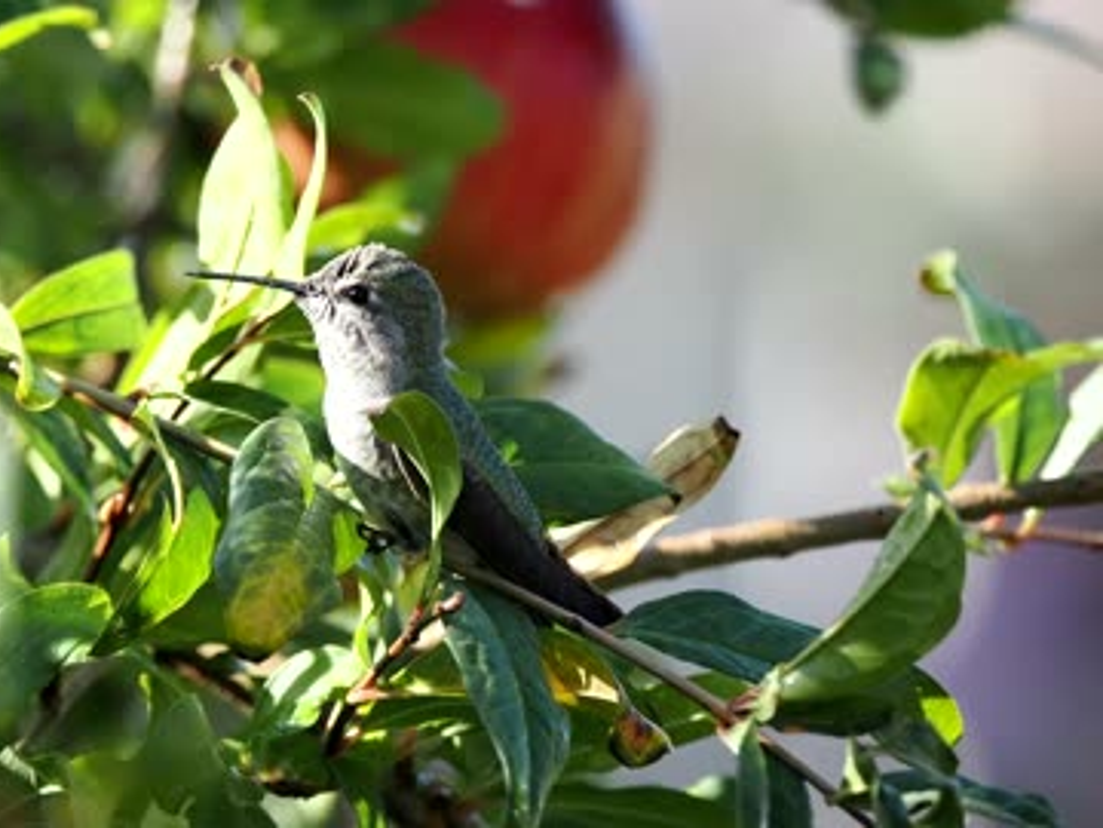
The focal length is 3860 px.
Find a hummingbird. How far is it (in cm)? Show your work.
Location: (393, 363)
Opposite edges: (317, 271), (592, 624)
Size in the image = sqrt((592 - 317)**2 + (624 - 271)**2) = 447 px
Physical size ~ 8.2 cm
Distance from the camera = focal length * physical size / size in the image = 3860 * 8.2 / 447 = 70.8 cm
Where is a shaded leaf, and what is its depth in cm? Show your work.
Location: (274, 541)
Opposite edges: (268, 651), (280, 418)
Size in the image = sqrt((280 - 268)**2 + (651 - 418)**2) = 233 px
Physical size ~ 3.6 cm
Distance from the camera = focal length * physical size / size in the image = 3860 * 3.6 / 233 = 59.6 cm
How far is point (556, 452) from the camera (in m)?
0.69
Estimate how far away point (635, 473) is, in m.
0.68
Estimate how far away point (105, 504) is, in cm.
70.5
